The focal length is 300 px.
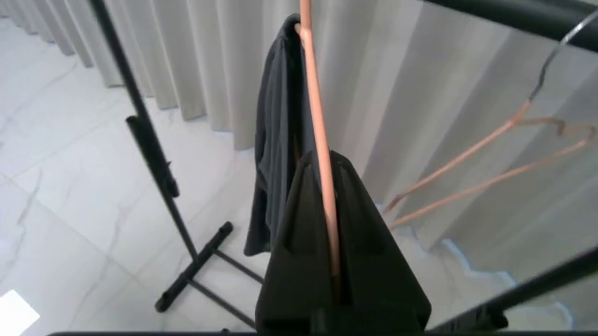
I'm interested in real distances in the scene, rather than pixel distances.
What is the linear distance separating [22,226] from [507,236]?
1.86 meters

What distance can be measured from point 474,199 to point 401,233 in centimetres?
37.8

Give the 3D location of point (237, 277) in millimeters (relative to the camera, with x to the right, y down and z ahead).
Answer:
(-224, 424, 1140)

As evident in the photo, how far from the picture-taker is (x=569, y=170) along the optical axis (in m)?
0.84

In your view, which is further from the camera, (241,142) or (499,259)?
(241,142)

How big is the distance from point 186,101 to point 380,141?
1028 millimetres

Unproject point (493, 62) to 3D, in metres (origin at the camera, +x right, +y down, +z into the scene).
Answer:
(0.489, -0.259, 0.739)

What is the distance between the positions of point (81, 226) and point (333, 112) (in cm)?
111.1

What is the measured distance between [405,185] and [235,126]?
0.80m

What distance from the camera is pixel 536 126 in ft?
2.61

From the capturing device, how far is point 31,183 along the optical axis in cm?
130.9

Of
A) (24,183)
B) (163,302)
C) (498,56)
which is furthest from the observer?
(24,183)

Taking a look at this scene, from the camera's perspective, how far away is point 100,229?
121.3 cm

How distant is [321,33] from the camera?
95.8cm

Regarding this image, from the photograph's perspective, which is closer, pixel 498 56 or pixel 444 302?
pixel 498 56

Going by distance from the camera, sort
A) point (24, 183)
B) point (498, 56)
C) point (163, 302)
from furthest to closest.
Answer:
point (24, 183) > point (163, 302) > point (498, 56)

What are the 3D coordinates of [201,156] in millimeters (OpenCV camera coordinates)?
(-478, -51, 1507)

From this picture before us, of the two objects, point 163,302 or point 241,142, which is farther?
point 241,142

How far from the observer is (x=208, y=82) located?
1.39 metres

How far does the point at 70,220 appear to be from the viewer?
1.22 metres

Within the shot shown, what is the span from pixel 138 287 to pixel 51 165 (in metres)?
0.77

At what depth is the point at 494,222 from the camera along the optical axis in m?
1.09

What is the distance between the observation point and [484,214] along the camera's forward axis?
108.7 centimetres
